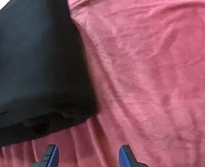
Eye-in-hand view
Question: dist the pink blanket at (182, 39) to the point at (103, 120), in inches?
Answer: 4.8 in.

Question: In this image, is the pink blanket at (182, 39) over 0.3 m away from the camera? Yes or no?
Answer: No.

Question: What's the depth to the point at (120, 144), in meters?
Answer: 0.132 m.

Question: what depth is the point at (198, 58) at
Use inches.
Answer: 5.8 in.

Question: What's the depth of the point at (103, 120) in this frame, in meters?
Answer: 0.145 m.

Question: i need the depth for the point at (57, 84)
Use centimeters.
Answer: 12.8 cm.

